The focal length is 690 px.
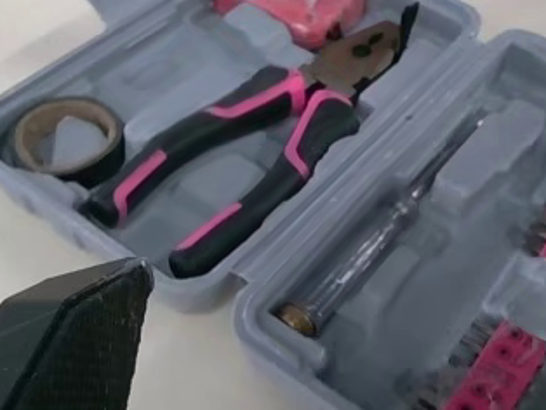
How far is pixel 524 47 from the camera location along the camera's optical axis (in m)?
0.294

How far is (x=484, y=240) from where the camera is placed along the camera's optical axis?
0.240 metres

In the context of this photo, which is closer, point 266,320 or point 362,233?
point 266,320

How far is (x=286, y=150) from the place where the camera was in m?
0.254

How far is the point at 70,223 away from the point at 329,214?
0.086m

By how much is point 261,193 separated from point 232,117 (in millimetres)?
40

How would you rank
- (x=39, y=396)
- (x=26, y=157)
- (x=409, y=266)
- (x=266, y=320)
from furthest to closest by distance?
(x=26, y=157)
(x=409, y=266)
(x=266, y=320)
(x=39, y=396)

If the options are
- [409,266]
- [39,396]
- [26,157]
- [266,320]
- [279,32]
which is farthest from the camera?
[279,32]

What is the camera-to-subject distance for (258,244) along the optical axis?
22.7cm

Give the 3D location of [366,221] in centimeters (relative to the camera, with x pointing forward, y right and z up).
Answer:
(23.7, 3.3, -0.6)

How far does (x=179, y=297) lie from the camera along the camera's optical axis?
21.9 centimetres

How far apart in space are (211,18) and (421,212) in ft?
0.455

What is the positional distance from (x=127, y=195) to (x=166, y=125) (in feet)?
0.123

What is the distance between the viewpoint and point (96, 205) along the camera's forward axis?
0.789 ft

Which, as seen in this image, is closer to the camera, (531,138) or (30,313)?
(30,313)

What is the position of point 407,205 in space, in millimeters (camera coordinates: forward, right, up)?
(245, 49, 0)

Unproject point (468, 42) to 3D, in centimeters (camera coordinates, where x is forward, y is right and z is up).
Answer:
(29.5, 8.6, 7.1)

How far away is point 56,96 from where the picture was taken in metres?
0.278

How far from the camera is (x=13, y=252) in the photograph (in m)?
0.239

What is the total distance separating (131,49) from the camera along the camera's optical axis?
0.976 ft

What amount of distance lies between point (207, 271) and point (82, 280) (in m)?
0.144

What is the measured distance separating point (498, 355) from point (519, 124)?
0.352ft
